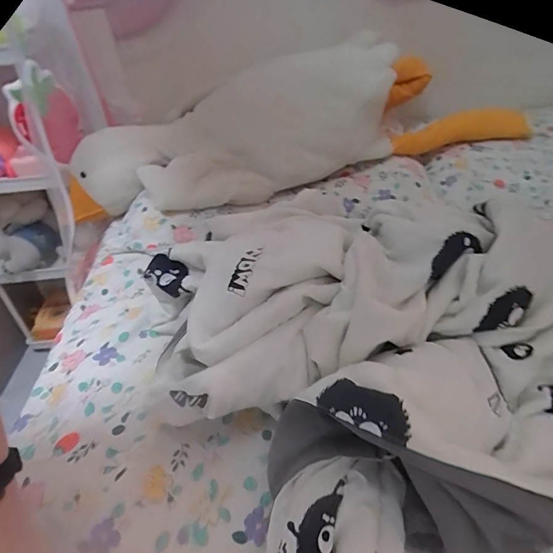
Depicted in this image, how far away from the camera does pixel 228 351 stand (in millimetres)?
473

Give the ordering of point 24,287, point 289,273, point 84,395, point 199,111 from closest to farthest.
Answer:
1. point 289,273
2. point 84,395
3. point 199,111
4. point 24,287

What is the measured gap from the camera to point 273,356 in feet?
1.52

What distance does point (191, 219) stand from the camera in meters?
0.86

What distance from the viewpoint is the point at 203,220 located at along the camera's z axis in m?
0.85

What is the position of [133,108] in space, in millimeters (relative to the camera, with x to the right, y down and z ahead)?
(-358, -420, 1047)

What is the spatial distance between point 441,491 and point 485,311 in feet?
0.62

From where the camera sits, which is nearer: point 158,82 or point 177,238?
point 177,238

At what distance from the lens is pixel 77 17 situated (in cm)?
100.8

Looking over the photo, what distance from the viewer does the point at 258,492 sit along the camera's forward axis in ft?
1.55

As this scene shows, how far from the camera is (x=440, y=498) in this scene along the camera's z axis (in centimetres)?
35.5

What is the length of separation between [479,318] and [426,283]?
0.215 feet

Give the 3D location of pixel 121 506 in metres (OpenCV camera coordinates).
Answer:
(-0.172, 0.256, 0.466)

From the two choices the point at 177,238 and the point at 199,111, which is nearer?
the point at 177,238

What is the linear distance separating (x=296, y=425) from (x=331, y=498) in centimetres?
7.4

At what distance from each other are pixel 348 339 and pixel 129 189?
658 mm

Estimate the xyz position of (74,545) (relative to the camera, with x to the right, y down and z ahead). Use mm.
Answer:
(-214, 285, 443)

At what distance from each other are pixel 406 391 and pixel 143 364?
40.0 centimetres

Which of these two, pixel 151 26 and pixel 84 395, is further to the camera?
pixel 151 26

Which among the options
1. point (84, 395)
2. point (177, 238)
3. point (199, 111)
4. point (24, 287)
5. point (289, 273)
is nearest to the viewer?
point (289, 273)

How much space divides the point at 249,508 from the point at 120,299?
0.44 m

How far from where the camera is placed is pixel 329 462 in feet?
1.42

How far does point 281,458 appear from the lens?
1.441ft
